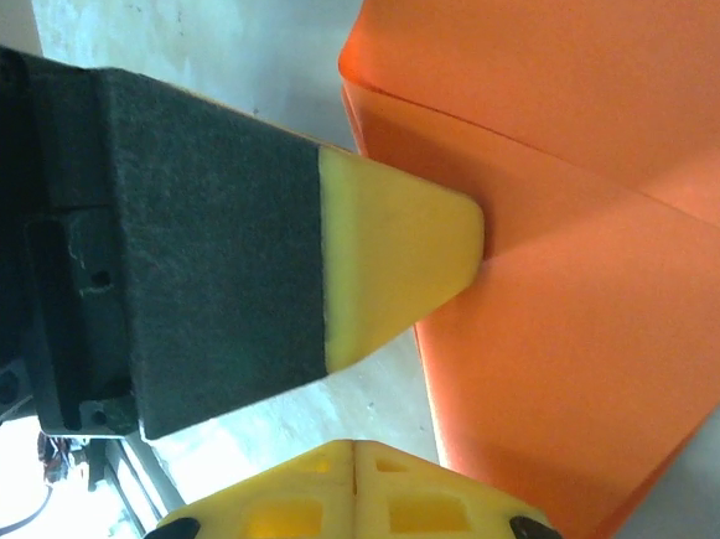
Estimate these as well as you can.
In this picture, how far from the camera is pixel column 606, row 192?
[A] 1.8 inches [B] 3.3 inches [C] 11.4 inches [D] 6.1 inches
[B]
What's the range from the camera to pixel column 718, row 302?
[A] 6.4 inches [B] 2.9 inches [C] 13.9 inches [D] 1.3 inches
[B]
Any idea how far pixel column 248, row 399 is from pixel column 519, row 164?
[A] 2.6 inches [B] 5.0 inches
[A]
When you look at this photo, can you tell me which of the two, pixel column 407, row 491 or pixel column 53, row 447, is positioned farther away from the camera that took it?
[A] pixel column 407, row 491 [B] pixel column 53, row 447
[B]
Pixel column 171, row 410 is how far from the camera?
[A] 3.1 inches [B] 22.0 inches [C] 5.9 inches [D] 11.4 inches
[A]
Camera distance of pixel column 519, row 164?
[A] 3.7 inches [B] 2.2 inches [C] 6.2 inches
[A]
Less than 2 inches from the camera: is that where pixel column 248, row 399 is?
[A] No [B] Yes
[A]
